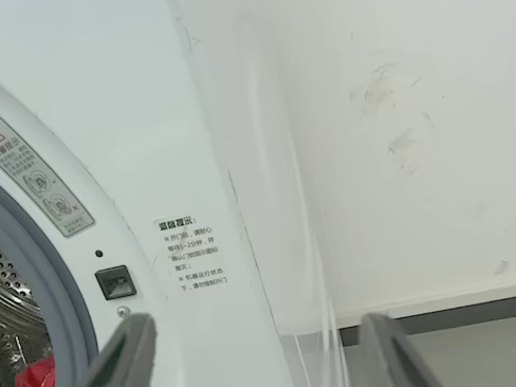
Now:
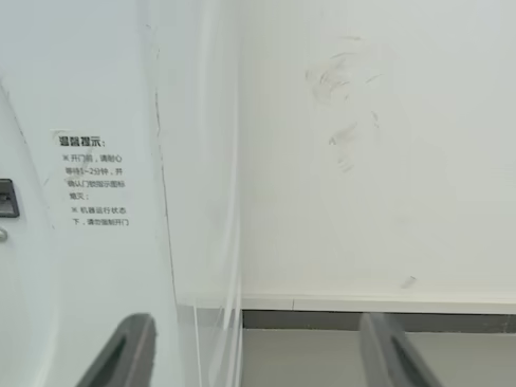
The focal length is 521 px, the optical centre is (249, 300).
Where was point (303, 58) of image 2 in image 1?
[345, 81]
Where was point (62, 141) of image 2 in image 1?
[162, 226]
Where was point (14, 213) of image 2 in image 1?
[132, 291]
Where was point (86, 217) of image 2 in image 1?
[191, 282]
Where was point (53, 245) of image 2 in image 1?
[169, 312]
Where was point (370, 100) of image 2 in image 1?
[419, 103]
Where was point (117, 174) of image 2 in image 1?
[210, 243]
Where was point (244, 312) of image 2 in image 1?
[342, 331]
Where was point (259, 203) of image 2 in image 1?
[332, 225]
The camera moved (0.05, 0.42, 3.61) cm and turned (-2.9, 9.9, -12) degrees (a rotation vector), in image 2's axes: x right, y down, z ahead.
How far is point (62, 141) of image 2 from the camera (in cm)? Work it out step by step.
Same point in image 1: (162, 226)
Lens distortion: small
Without the rotation = (162, 226) rotated by (2.9, -9.9, 12) degrees = (87, 168)
Shift in y = 168 − 141 = 27 px
Pixels from centre = 168 − 300 = -132 px
Depth = (focal length × move down − pixels from centre × move ahead) ÷ shift = (521 × 0.42 − (-132) × 3.61) ÷ 27 = (218.82 − (-476.52)) ÷ 27 = 695.34 ÷ 27 = 25.8 cm
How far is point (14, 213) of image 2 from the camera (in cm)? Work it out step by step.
Same point in image 1: (132, 291)
Lens distortion: small
Without the rotation = (132, 291) rotated by (2.9, -9.9, 12) degrees = (40, 228)
Shift in x = 40 − 14 = 26 px
Pixels from centre = 40 − 249 = -209 px
Depth = (focal length × move right − pixels from centre × move ahead) ÷ shift = (521 × 0.05 − (-209) × 3.61) ÷ 26 = (26.05 − (-754.49)) ÷ 26 = 780.54 ÷ 26 = 30.0 cm
